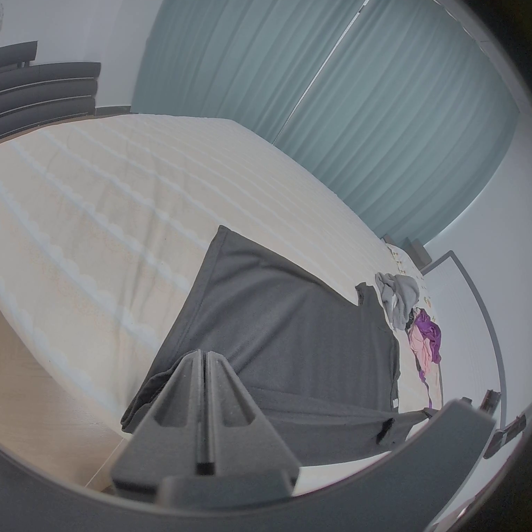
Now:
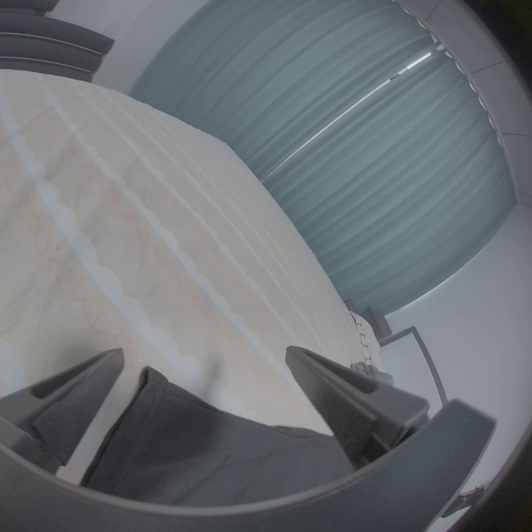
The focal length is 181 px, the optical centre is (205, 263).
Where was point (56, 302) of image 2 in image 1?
[184, 208]
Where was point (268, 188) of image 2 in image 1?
[281, 148]
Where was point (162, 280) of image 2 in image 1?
[216, 203]
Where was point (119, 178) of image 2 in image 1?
[183, 168]
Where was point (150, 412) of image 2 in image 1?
[223, 237]
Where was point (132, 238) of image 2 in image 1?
[200, 190]
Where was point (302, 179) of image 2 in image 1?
[309, 130]
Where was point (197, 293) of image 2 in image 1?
[232, 207]
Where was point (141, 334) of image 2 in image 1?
[214, 217]
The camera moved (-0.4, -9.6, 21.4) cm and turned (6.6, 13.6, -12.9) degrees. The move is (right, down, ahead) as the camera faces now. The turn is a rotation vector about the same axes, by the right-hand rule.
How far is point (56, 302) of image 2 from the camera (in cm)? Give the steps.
In image 1: (184, 208)
Lens distortion: too large to triangulate
Depth ≈ 8.5 cm
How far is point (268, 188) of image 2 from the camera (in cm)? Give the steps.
In image 1: (281, 148)
Lens distortion: too large to triangulate
Depth ≈ 130.6 cm
